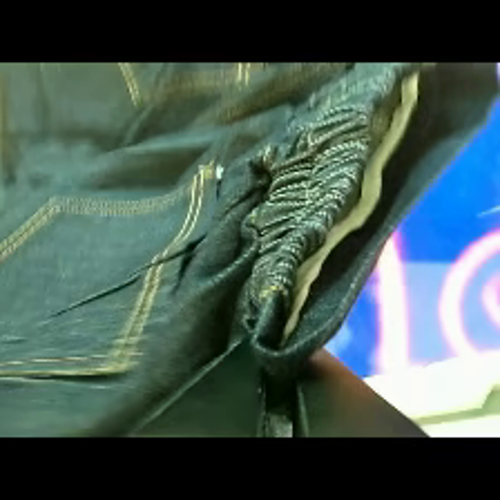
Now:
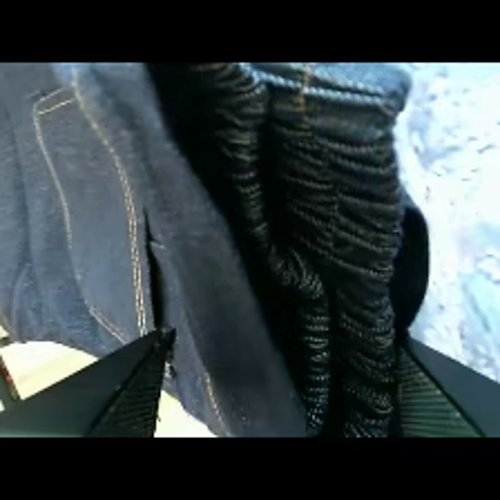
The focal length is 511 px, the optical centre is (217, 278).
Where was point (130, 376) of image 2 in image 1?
on the gripper
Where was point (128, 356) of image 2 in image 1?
on the gripper
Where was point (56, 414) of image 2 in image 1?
on the gripper
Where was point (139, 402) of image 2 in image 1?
on the gripper
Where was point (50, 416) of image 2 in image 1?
on the gripper
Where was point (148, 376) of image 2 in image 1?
on the gripper
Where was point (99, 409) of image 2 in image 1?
on the gripper
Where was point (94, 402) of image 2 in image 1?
on the gripper
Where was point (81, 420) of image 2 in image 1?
on the gripper
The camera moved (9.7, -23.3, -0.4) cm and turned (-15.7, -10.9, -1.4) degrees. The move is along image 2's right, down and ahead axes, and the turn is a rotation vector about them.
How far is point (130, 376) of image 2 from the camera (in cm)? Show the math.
In image 1: it moves with the camera, so can't triangulate
Depth by eye ≈ 13.1 cm
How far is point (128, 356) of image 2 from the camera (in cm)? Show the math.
In image 1: it moves with the camera, so can't triangulate
Depth by eye ≈ 13.9 cm
